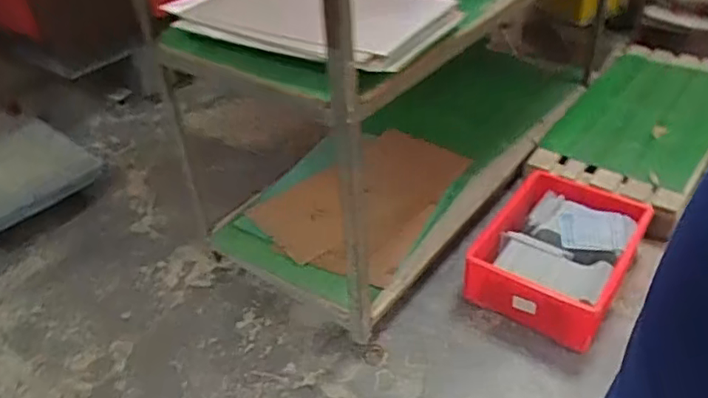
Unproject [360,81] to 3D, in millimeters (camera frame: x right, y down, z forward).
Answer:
(11, -205, 995)

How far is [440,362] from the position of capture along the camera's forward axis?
4.762 ft

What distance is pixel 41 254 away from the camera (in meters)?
1.688

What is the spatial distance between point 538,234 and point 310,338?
69.9cm

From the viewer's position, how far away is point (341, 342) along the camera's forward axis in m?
1.483

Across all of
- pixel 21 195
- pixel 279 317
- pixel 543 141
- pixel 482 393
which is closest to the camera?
pixel 482 393

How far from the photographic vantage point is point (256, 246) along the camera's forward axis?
1.544 m

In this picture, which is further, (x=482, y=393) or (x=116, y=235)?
(x=116, y=235)

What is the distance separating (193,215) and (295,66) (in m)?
0.744

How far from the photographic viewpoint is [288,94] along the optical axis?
103.5cm

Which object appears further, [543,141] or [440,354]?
[543,141]

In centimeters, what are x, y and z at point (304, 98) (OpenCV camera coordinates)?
(-8.8, -17.9, 101.8)

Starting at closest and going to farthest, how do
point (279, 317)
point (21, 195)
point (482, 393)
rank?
point (482, 393) → point (279, 317) → point (21, 195)

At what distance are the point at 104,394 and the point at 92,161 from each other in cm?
77.6

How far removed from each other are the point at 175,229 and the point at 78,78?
2.234 feet

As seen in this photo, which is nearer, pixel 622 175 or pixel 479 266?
pixel 479 266

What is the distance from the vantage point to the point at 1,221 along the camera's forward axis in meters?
1.665

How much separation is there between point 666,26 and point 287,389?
2.238 m

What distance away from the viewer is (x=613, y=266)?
1.471 metres

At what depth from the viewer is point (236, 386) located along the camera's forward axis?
1421 millimetres

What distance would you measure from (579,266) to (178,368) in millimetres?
1071

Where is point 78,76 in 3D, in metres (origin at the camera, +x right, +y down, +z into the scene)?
(-0.925, -0.412, 1.914)

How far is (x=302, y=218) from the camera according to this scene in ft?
5.341
